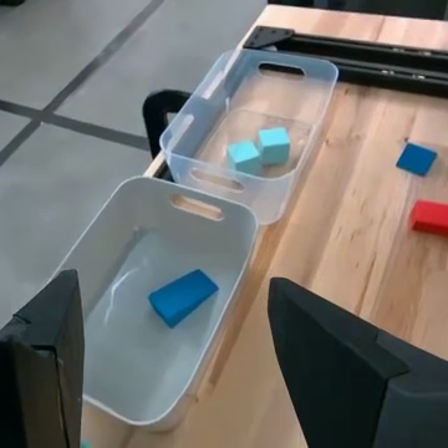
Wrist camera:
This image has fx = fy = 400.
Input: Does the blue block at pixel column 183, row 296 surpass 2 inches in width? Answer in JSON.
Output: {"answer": false}
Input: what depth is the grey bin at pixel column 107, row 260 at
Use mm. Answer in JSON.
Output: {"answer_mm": 396}
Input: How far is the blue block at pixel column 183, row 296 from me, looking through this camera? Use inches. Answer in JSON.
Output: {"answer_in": 15}
